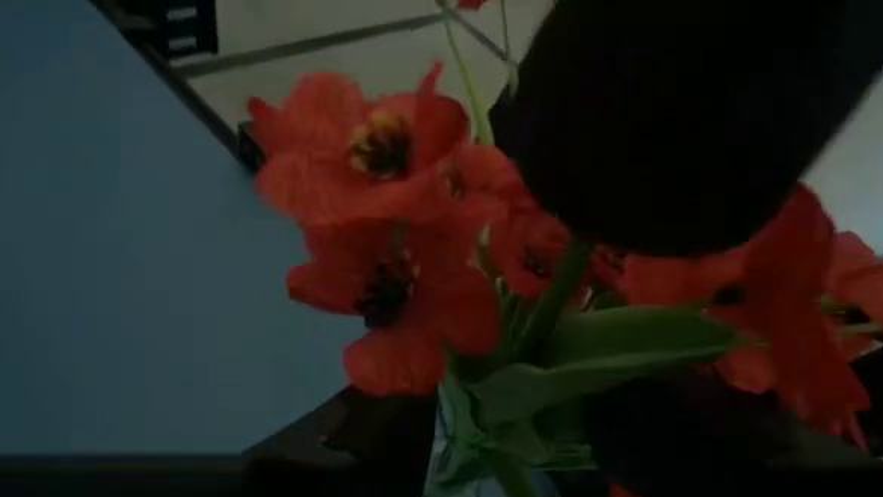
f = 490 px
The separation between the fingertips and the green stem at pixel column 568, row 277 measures 3.4 centimetres.
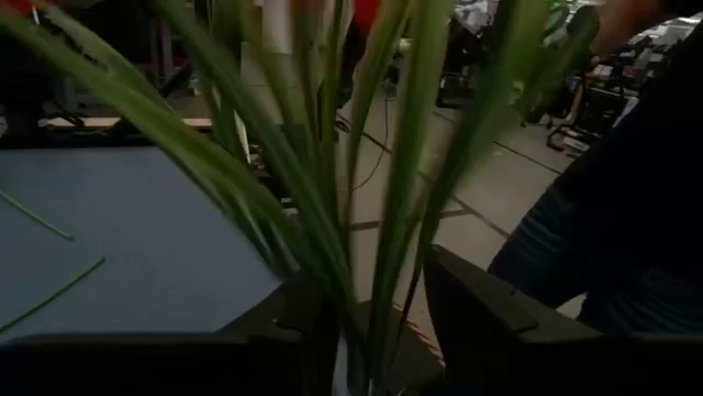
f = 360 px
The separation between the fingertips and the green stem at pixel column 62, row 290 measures 44.2 centimetres.
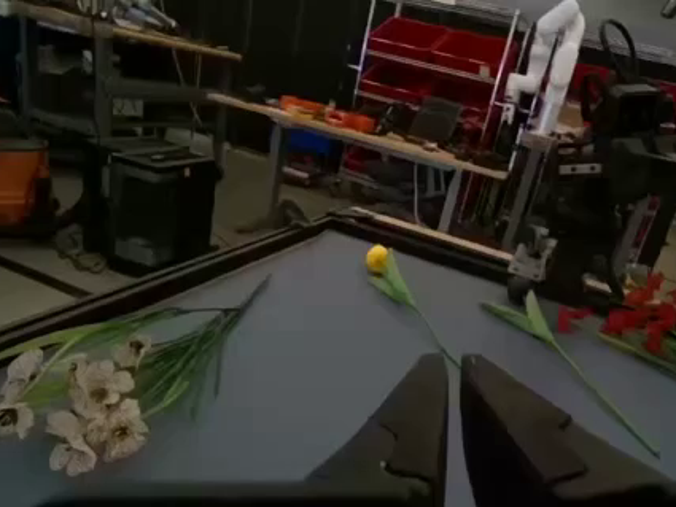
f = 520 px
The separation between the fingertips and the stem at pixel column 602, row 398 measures 43.6 centimetres.
